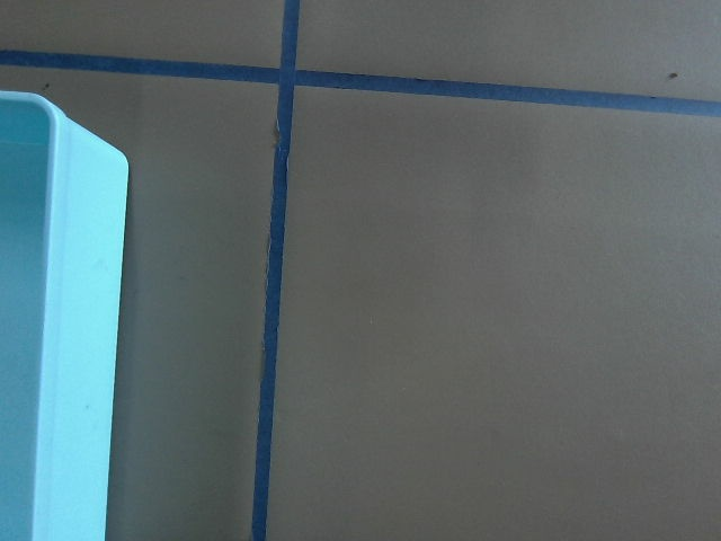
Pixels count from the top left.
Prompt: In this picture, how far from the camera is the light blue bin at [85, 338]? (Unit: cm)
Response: 29.5 cm

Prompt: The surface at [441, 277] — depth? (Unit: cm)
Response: 36.0 cm

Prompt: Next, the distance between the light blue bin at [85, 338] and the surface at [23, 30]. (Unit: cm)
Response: 21.8 cm

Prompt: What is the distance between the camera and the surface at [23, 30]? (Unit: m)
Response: 0.347 m

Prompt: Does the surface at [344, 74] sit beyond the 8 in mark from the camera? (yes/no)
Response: yes

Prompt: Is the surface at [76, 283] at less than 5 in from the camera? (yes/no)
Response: no

